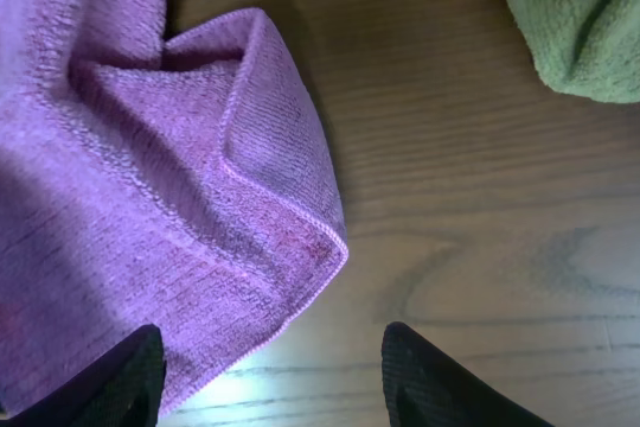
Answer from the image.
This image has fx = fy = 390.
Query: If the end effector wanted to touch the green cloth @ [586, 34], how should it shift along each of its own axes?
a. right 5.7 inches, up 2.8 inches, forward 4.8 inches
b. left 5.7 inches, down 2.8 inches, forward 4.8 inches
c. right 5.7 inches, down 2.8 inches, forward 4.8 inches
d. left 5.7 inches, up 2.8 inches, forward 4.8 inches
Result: a. right 5.7 inches, up 2.8 inches, forward 4.8 inches
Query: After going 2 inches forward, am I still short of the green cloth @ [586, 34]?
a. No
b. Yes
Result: b. Yes
